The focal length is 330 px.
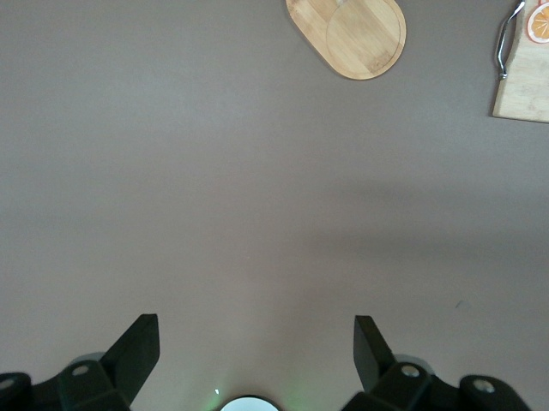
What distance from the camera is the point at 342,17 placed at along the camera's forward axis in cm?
53.5

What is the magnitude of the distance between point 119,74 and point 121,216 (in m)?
0.254

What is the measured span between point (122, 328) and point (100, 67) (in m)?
0.502

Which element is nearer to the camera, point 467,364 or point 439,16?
point 439,16

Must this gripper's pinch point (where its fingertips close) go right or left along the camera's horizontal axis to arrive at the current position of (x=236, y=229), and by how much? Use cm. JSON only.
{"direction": "left", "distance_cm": 6.6}

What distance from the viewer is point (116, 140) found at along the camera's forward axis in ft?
1.962

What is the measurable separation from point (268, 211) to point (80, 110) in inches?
15.10

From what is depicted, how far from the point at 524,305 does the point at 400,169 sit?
36.5cm

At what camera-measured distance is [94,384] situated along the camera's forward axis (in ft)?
0.318

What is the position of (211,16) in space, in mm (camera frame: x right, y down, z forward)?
(-110, -321, 550)

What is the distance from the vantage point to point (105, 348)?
0.687 m

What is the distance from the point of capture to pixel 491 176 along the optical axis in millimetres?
587

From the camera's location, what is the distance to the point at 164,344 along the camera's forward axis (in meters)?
0.680

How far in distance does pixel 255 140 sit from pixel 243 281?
0.268 meters

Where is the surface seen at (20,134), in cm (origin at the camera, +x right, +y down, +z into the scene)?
(-46.9, -13.6, 60.1)

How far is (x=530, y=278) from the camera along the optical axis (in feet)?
2.042

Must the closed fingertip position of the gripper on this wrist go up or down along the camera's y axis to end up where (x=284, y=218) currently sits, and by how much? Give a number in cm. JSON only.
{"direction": "up", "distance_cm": 4.4}

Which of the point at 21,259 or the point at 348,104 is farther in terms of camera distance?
the point at 21,259

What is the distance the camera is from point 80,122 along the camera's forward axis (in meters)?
0.593

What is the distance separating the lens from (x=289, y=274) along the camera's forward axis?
25.12 inches

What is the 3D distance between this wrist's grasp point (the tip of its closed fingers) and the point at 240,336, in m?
0.545

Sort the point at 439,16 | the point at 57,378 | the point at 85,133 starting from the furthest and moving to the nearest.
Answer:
the point at 85,133
the point at 439,16
the point at 57,378

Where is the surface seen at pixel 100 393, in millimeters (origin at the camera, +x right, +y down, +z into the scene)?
(-48, 50, 89)

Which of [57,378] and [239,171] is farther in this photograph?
[239,171]

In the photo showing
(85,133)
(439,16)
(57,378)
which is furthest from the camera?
(85,133)

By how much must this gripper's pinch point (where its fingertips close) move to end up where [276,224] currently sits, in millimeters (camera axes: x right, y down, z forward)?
(9, -33, 455)

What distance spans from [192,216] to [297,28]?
0.374 metres
